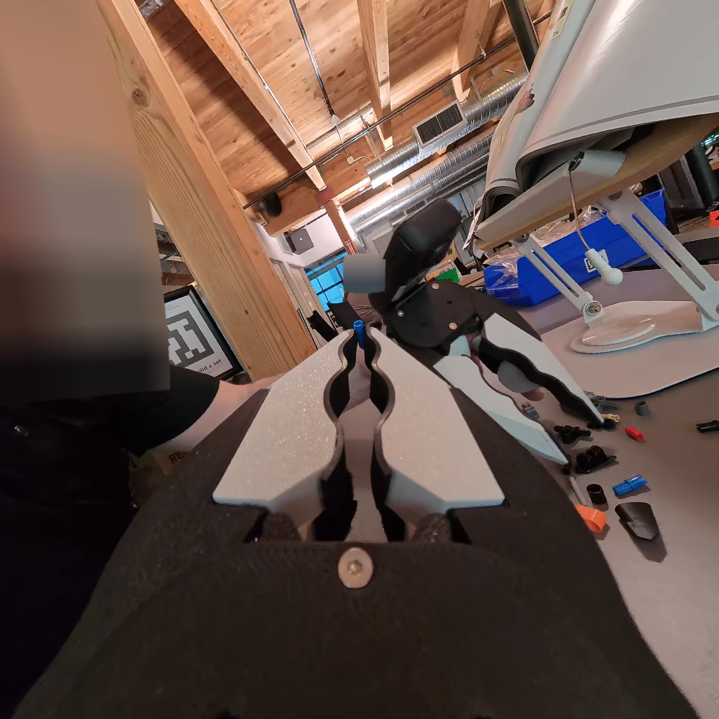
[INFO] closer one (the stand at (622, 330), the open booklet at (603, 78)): The open booklet
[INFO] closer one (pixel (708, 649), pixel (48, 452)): Pixel (708, 649)
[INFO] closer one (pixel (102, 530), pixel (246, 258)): Pixel (102, 530)
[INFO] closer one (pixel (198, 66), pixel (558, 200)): Pixel (558, 200)
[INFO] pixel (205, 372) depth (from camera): 94.7 centimetres
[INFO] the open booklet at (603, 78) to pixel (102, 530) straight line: 50.2 centimetres
